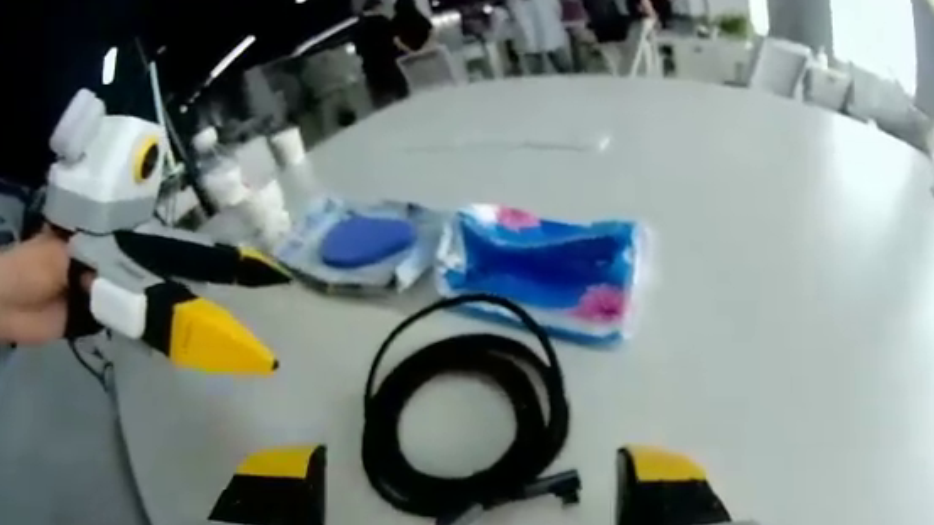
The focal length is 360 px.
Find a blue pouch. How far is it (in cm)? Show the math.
Location: (571, 274)
Edge pixels: (438, 262), (631, 285)
Size in pixels = √((631 - 438)² + (285 - 262)²) = 194 px
Physical size ≈ 13.1 cm
Distance = focal length · physical size / size in pixels = 360 · 13.1 / 194 = 24.3 cm
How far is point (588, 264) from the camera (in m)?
0.22
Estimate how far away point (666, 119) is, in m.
0.45
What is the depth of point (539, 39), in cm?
210.9
